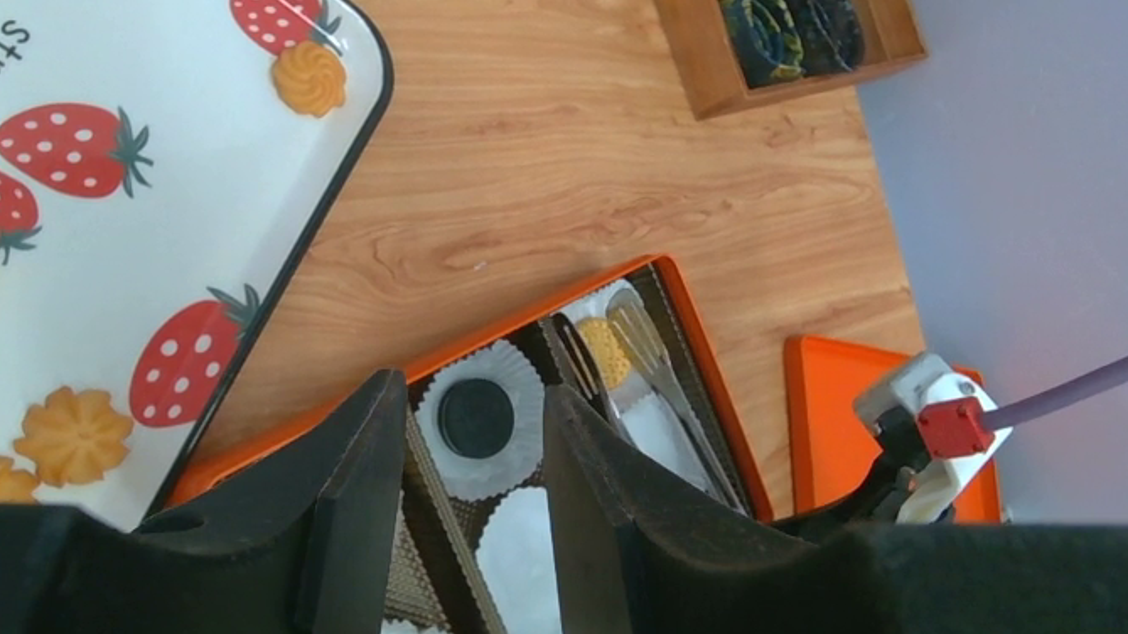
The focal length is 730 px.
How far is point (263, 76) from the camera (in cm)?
39.2
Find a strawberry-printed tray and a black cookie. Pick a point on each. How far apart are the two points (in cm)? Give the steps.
Strawberry-printed tray: pixel (56, 96), depth ≈ 33.5 cm
Black cookie: pixel (478, 412), depth ≈ 41.1 cm
Offset in the image plane ≈ 25.2 cm
Depth offset = 41.1 - 33.5 = 7.6 cm
Straight-line distance = √(offset in the image plane² + depth offset²) = √(25.2² + 7.6²) = 26.3 cm
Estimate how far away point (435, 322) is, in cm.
42.5
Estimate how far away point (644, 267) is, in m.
0.48
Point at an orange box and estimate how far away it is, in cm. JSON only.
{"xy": [472, 341], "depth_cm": 39.9}
